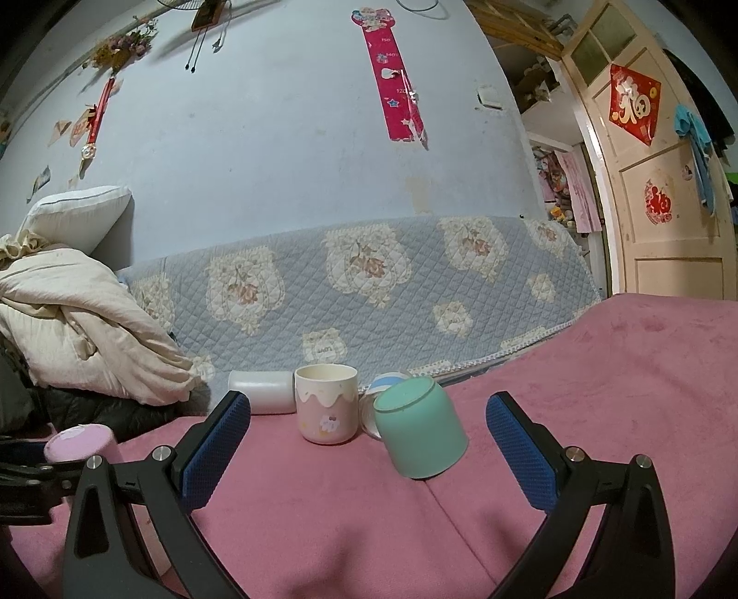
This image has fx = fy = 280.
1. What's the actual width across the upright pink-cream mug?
7.8 cm wide.
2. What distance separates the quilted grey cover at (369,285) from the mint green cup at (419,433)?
Around 41.2 cm, point to point.
